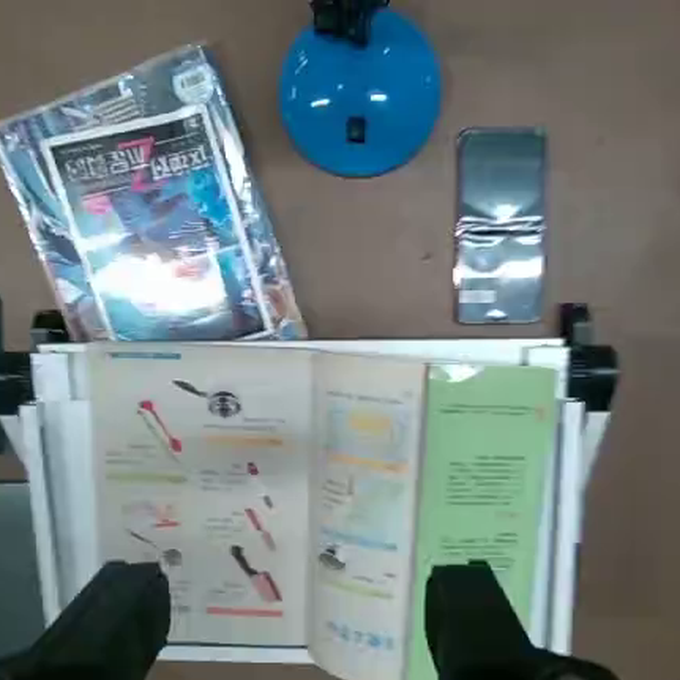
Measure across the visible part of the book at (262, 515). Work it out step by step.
Actual size ≈ 33.0 cm
Opposite edges: (93, 502), (537, 536)
Apparent size = √((537 − 93)² + (536 − 502)²) = 445 px
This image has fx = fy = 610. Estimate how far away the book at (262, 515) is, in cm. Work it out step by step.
Depth = focal length × actual size / apparent size = 610 × 33.0 / 445 = 45.2 cm
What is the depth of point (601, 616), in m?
0.594
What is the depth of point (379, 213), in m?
0.542
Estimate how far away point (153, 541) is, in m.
0.472
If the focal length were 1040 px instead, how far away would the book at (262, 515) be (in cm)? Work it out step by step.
Depth = focal length × actual size / apparent size = 1040 × 33.0 / 445 = 77.1 cm
